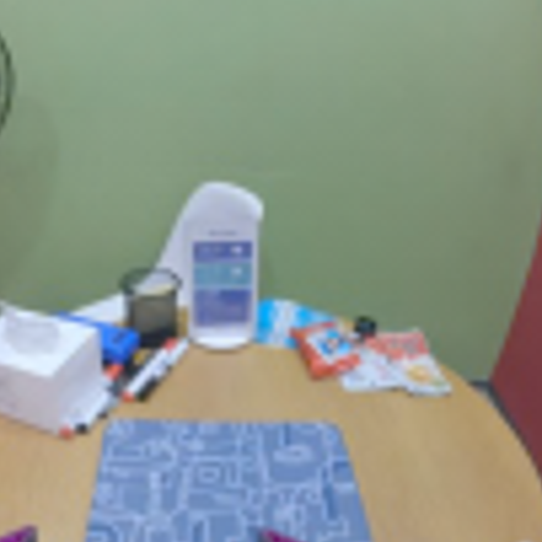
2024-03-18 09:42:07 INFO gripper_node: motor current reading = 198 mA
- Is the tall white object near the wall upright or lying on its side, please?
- It is upright.
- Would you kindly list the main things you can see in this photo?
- I can see a wooden table with a blue patterned mat, a white tissue box, some markers, a dark mesh cup, a tall white object with a purple and teal panel, a blue object and some colourful packets.
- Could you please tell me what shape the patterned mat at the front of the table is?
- It is roughly rectangular with rounded corners.
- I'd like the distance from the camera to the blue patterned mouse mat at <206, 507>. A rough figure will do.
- 0.4 metres
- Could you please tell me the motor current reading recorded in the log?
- 198 mA
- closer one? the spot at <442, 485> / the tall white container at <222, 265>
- the spot at <442, 485>
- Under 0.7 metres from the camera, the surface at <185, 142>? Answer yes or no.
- no
